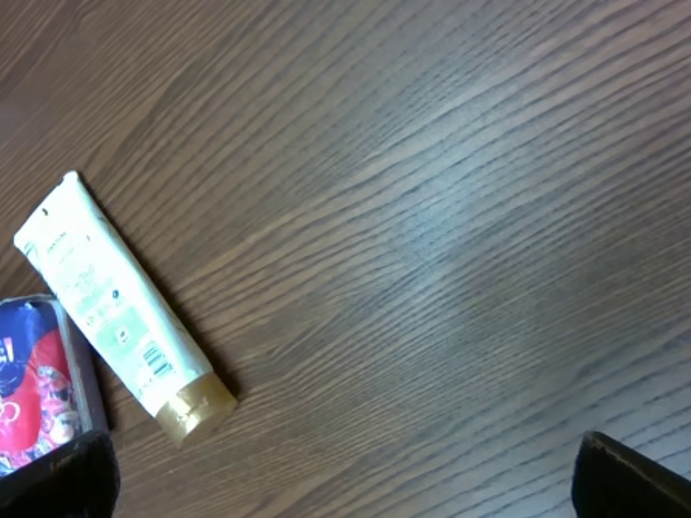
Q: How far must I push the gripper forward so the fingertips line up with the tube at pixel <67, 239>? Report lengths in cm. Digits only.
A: 26.4
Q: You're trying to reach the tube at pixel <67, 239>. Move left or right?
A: left
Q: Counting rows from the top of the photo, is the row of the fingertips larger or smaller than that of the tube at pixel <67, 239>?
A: larger
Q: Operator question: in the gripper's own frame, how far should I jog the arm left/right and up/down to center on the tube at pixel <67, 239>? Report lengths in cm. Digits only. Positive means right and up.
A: [-20.1, -5.5]
